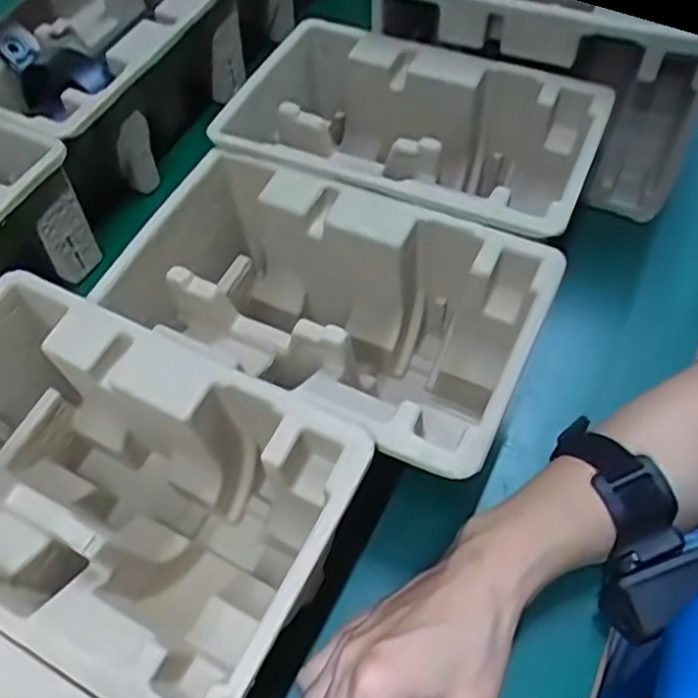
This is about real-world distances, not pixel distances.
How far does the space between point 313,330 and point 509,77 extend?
0.226 meters

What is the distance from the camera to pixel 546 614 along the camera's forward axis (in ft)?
1.187

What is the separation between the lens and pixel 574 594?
0.366m

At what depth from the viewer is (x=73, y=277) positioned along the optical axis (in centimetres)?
49.7

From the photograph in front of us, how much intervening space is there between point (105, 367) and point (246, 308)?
0.433ft

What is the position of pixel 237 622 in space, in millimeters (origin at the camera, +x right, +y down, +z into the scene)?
(-53, 129, 307)

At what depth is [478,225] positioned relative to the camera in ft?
1.179

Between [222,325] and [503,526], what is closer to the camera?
[503,526]

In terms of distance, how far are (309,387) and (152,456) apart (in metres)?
0.144

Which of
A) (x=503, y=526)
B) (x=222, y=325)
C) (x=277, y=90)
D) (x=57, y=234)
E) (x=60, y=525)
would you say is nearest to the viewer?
(x=60, y=525)

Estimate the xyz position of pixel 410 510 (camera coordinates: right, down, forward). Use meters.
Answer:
(0.037, 0.097, 0.391)

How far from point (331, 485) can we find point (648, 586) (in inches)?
6.78

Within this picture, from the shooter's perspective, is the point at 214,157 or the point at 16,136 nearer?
the point at 214,157

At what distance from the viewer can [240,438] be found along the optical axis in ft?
1.162

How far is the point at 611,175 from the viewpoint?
50.6 centimetres

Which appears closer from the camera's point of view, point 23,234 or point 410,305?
point 410,305

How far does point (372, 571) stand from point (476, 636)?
0.096m

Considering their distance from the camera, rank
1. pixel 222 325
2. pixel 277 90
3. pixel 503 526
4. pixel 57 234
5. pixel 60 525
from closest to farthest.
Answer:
pixel 60 525
pixel 503 526
pixel 222 325
pixel 277 90
pixel 57 234

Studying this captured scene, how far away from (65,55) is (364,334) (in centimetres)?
32.2

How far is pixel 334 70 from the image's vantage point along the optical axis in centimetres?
46.9

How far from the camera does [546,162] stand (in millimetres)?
461

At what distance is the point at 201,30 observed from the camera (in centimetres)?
52.6

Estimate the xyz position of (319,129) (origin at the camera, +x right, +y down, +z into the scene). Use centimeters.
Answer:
(-1.9, -13.9, 41.5)
